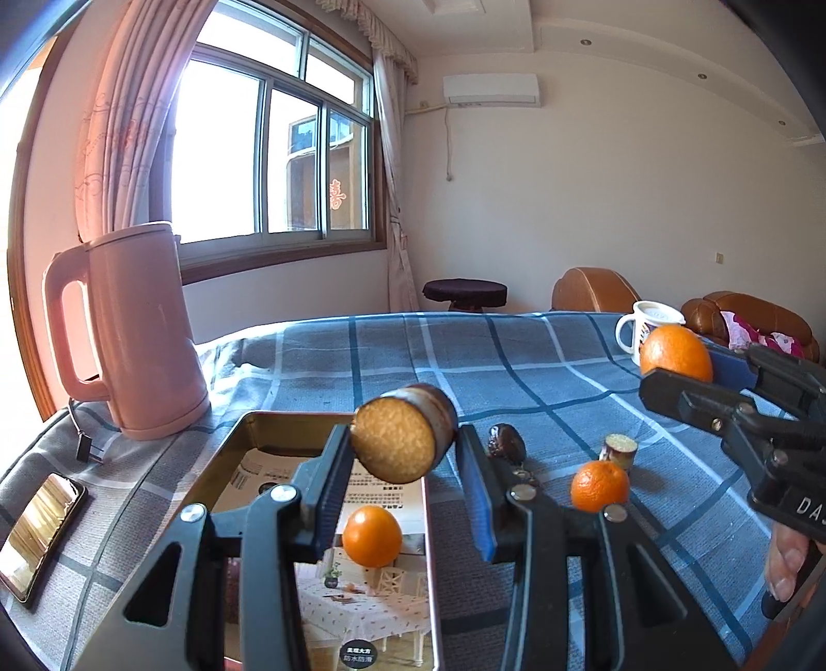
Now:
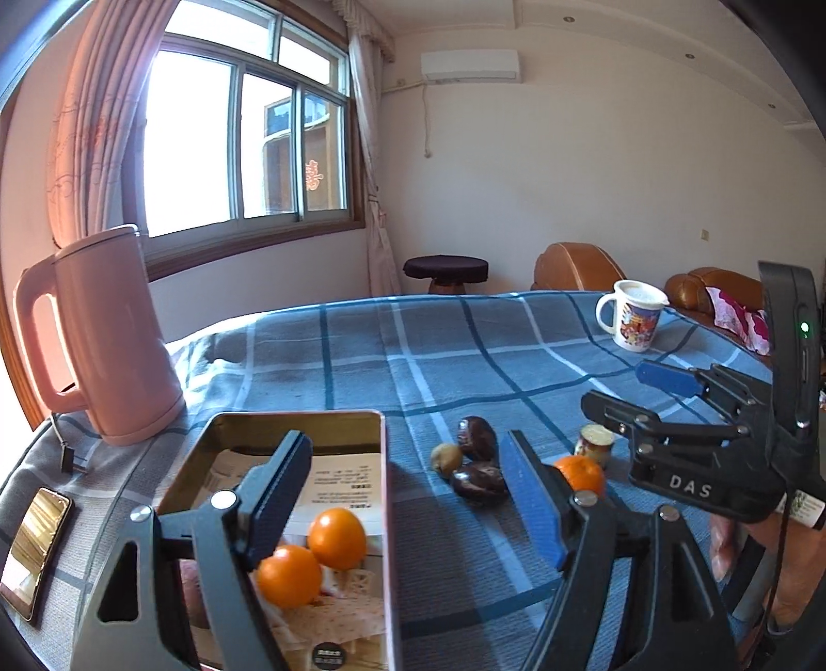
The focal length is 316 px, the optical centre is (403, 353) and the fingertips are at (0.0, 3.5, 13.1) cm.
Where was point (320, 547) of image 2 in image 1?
[355, 545]
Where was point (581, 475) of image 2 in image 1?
[607, 477]
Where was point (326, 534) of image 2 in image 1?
[361, 532]
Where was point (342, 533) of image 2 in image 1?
[378, 531]
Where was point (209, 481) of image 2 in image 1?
[236, 478]
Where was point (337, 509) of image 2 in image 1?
[372, 508]
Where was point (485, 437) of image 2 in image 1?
[515, 443]
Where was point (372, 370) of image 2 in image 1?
[400, 381]
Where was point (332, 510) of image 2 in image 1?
[367, 509]
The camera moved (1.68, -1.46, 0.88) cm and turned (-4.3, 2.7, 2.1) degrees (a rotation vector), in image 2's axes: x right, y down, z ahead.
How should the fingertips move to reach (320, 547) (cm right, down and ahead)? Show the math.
Same point in image 1: (355, 545)
Lens distortion: too large to triangulate
Depth by eye ≈ 15.1 cm
Right of the camera ≈ -4.8 cm
Down from the camera ≈ 11.1 cm
From the fingertips = (right, down, depth) − fingertips = (-4.8, 11.1, 15.1) − (0.0, 3.5, 13.1) = (-4.8, 7.6, 2.0) cm
Would the fingertips close on that exact spot? no
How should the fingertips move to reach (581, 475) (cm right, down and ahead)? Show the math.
Same point in image 1: (607, 477)
Lens distortion: too large to triangulate
Depth by eye ≈ 18.1 cm
Right of the camera ≈ 12.2 cm
Down from the camera ≈ 8.4 cm
From the fingertips = (right, down, depth) − fingertips = (12.2, 8.4, 18.1) − (0.0, 3.5, 13.1) = (12.2, 4.9, 5.0) cm
Would the fingertips close on that exact spot? no
